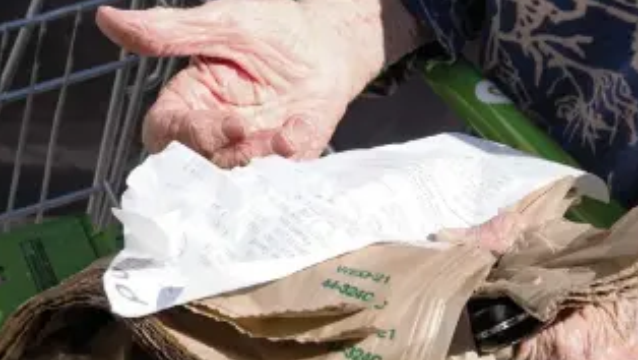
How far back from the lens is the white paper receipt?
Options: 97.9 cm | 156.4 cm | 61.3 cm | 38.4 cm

97.9 cm

